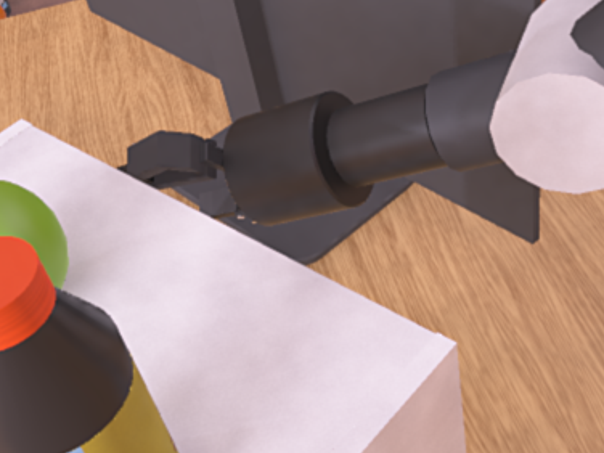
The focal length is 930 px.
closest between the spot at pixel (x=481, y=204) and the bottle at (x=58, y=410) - The bottle at (x=58, y=410).
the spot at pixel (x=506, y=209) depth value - 68.3 cm.
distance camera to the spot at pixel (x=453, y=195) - 72.5 cm.
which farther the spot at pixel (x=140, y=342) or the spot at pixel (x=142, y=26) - The spot at pixel (x=142, y=26).
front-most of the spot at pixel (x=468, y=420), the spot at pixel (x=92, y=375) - The spot at pixel (x=92, y=375).
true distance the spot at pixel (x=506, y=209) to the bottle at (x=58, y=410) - 48.8 cm.
